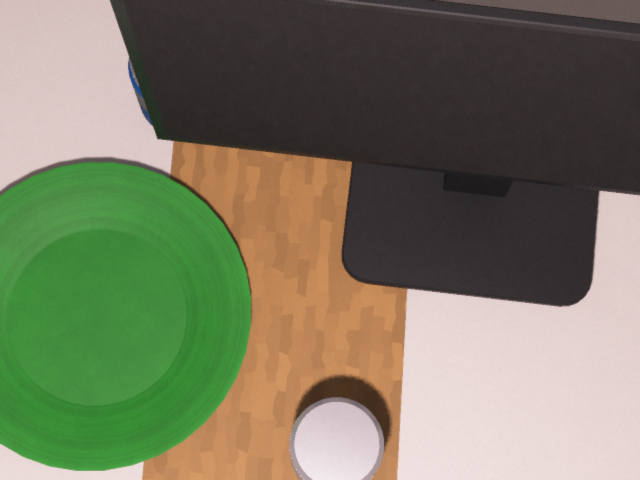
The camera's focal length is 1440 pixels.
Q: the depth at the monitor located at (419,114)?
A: 1.04 metres or so.
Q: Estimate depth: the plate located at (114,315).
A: It's about 1.25 metres away.
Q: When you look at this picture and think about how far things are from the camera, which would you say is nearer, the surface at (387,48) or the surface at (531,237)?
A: The surface at (387,48) sits closer.
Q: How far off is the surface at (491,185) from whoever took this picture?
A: The depth is 1.24 metres.
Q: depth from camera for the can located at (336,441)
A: Close to 1.12 metres.
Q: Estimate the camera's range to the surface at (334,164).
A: Looks like 1.28 metres.
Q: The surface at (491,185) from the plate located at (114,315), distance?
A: roughly 0.34 metres
